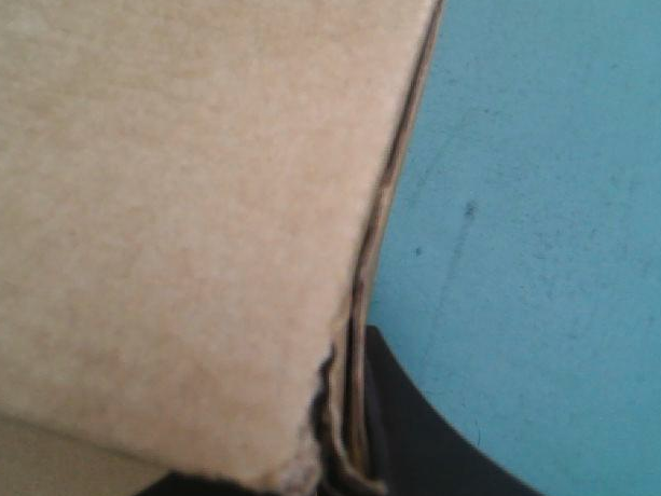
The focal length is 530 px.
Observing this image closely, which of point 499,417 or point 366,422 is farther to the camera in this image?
point 499,417

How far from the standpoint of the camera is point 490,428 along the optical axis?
0.935 feet

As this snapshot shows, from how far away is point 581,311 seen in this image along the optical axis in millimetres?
291

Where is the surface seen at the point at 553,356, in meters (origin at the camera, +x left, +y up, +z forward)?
(-0.119, -0.058, 0.289)

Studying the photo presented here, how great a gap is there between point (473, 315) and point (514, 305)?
0.90 inches

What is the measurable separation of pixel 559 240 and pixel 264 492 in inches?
10.57

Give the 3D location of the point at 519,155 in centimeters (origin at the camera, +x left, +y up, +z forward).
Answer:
(-10.6, 5.2, 29.9)

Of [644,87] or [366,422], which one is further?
[644,87]

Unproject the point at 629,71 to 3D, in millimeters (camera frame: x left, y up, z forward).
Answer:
(-171, 101, 304)

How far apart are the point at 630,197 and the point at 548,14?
0.116 meters

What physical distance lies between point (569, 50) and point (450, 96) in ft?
0.245

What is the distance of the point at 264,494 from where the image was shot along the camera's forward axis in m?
0.063

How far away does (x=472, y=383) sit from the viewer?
0.287 m

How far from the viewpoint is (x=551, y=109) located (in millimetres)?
302

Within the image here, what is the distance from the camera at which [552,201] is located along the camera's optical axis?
297 mm

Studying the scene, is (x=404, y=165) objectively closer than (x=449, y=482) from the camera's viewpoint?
No

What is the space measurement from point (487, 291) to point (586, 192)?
0.258ft

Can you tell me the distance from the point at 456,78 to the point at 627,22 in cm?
10.5

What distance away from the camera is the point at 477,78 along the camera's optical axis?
0.997 ft

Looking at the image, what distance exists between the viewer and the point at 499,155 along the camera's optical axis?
299mm

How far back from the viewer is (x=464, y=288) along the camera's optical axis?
0.959ft
